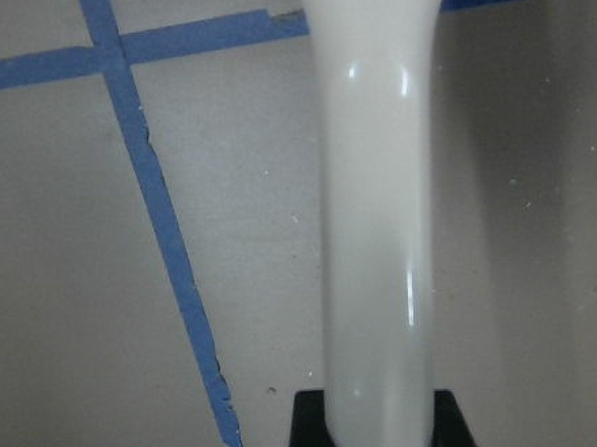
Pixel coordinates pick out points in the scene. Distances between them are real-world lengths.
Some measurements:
The distance from the spot at pixel x=420, y=192 to the spot at pixel x=170, y=148 is 121mm.
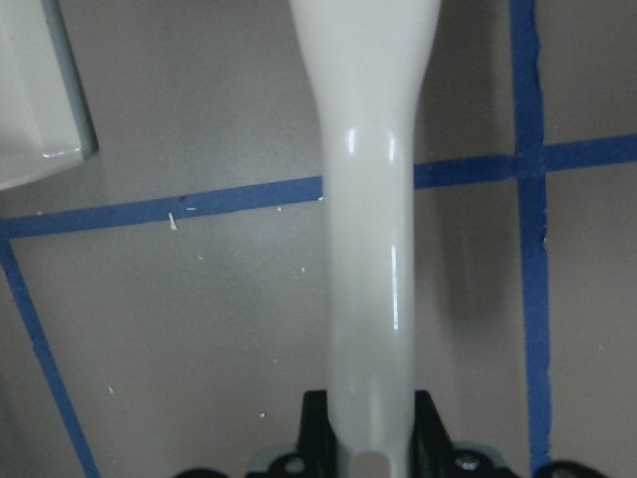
The distance from the spot at pixel x=367, y=221 to the spot at pixel x=567, y=181 is 101mm.
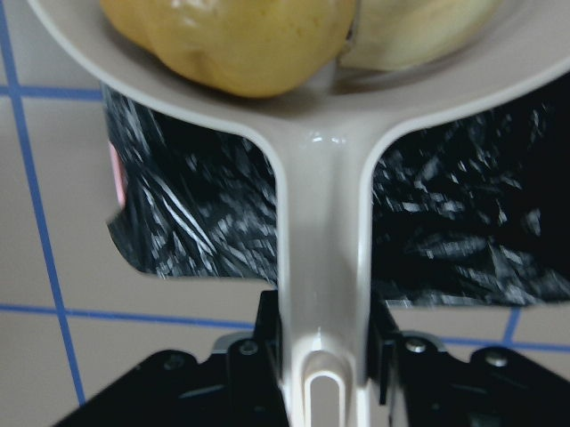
The distance from the spot at pixel x=168, y=396 to the spot at pixel x=216, y=84 is 97mm.
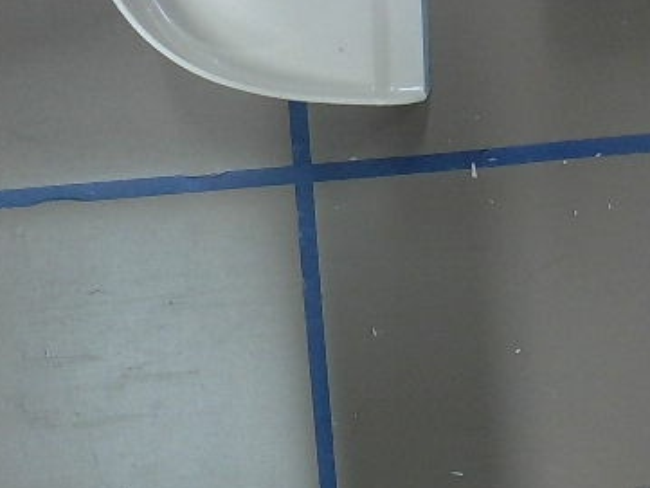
The distance from the spot at pixel x=292, y=162 to the spot at pixel x=353, y=54 is 64mm.
